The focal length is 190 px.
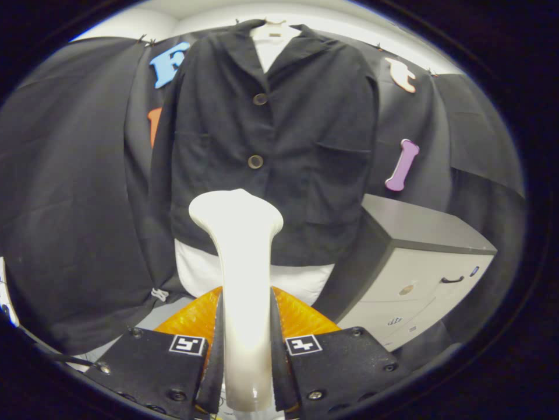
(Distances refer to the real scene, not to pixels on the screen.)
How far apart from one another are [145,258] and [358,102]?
1342 millimetres

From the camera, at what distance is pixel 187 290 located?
37.0cm

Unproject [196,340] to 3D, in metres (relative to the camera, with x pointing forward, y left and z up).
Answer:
(0.058, 0.033, -0.066)

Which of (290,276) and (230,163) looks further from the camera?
(290,276)

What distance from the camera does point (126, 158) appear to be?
27.56 inches

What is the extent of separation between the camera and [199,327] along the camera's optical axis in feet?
0.25

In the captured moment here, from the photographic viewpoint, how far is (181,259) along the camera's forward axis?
34.6cm

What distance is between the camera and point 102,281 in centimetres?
67.9

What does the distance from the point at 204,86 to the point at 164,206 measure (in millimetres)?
292

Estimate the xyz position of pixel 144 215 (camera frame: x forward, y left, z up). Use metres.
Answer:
(0.856, 0.730, -0.028)

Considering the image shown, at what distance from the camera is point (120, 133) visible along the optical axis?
61.2 cm

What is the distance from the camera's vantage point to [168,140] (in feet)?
0.99

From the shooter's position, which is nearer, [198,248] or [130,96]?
[198,248]

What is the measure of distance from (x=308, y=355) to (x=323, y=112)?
336 millimetres

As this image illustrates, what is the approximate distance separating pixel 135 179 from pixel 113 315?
3.629 ft

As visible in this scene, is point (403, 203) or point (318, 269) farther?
point (403, 203)

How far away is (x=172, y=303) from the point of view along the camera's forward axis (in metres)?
1.08

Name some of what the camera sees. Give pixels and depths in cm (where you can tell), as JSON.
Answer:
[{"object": "white garment steamer", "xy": [240, 256]}, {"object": "grey cabinet", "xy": [420, 268]}, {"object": "black jacket", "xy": [274, 146], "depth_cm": 28.3}]
